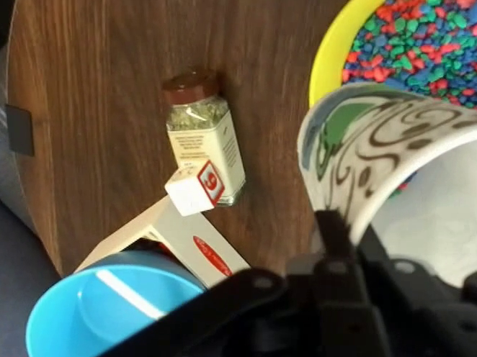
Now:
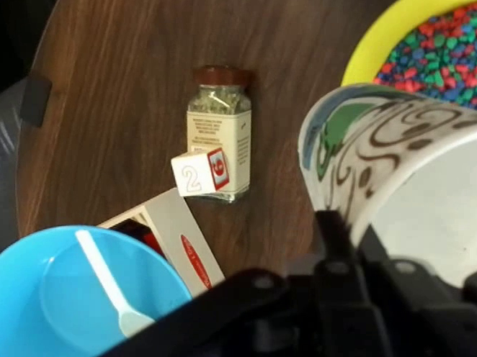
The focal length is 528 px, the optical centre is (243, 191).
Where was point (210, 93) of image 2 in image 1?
[186, 110]
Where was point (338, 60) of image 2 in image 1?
[303, 48]
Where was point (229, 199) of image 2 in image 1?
[228, 202]
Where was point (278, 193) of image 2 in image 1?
[274, 179]
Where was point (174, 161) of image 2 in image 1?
[168, 185]
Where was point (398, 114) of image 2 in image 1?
moved
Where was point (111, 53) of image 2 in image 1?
[78, 76]
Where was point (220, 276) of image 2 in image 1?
[239, 261]
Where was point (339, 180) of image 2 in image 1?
moved
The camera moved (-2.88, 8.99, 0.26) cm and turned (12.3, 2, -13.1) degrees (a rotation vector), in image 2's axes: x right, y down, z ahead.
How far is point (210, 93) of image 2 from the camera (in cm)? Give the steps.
Match in image 1: (186, 110)
Lens distortion: small
With the camera's turn undone = (186, 110) rotated by (-12.3, -2, 13.1) degrees = (175, 210)
Disparity in y = 210 - 93 = 117 px
Pixels from centre = 210 - 191 = 19 px
Depth = (focal length * move down - pixels from centre * move ahead) / disparity = (528 * 8.99 - 19 * 0.26) / 117 = (4746.72 - 4.94) / 117 = 4741.78 / 117 = 40.5 cm
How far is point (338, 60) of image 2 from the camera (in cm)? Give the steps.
Match in image 1: (303, 48)
Lens distortion: small
With the camera's turn undone = (303, 48) rotated by (-12.3, -2, 13.1) degrees = (300, 179)
Disparity in y = 179 - 60 = 119 px
Pixels from centre = 179 - 191 = -12 px
Depth = (focal length * move down - pixels from centre * move ahead) / disparity = (528 * 8.99 - (-12) * 0.26) / 119 = (4746.72 - (-3.12)) / 119 = 4749.84 / 119 = 39.9 cm
